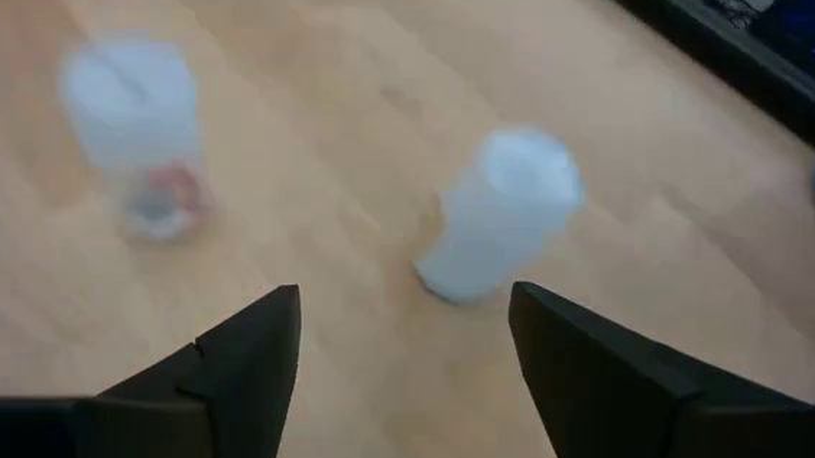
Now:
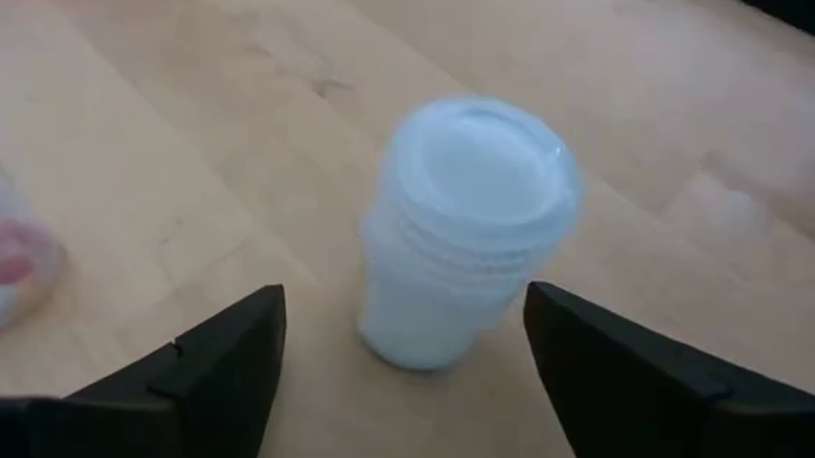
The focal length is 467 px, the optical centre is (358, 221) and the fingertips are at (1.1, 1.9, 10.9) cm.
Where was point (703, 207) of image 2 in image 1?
[655, 221]
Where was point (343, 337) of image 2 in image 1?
[403, 271]
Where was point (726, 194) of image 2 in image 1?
[672, 214]
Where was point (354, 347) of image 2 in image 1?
[411, 280]
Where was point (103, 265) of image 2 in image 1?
[241, 210]
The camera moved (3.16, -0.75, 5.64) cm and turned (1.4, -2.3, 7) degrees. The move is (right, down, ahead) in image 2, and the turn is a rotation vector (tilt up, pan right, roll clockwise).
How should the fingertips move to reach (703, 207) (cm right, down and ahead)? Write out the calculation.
In image 1: (655, 221)
Lens distortion: small
With the camera's turn undone = (655, 221) rotated by (-1.4, 2.3, -7) degrees = (680, 194)
Parallax in x = 680 − 703 = -23 px
Pixels from centre = 680 − 358 = 322 px
Depth = (focal length × move right − pixels from centre × move ahead) / parallax = (467 × 3.16 − 322 × 5.64) / (-23) = (1475.72 − 1816.08) / (-23) = -340.36 / (-23) = 14.8 cm
Right of the camera = (x − centre x) × depth / focal length = (703 − 358) × 14.8 / 467 = 10.9 cm
Down from the camera = (y − centre y) × depth / focal length = (207 − 221) × 14.8 / 467 = -0.4 cm
Offset = (right, down, depth) − fingertips = (10.9, -0.4, 14.8) − (1.1, 1.9, 10.9) = (9.8, -2.3, 3.9) cm
Would closing now pinch that exact spot? no
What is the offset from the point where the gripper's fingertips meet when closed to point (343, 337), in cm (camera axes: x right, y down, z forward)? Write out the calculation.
In image 1: (403, 271)
Lens distortion: small
With the camera's turn undone = (403, 271) rotated by (-1.4, 2.3, -7) degrees = (429, 276)
Parallax in x = 429 − 343 = 86 px
Pixels from centre = 429 − 358 = 71 px
Depth = (focal length × move right − pixels from centre × move ahead) / parallax = (467 × 3.16 − 71 × 5.64) / 86 = (1475.72 − 400.44) / 86 = 1075.28 / 86 = 12.5 cm
Right of the camera = (x − centre x) × depth / focal length = (343 − 358) × 12.5 / 467 = -0.4 cm
Down from the camera = (y − centre y) × depth / focal length = (337 − 221) × 12.5 / 467 = 3.1 cm
Offset = (right, down, depth) − fingertips = (-0.4, 3.1, 12.5) − (1.1, 1.9, 10.9) = (-1.5, 1.2, 1.6) cm
Would closing now pinch that exact spot? maybe
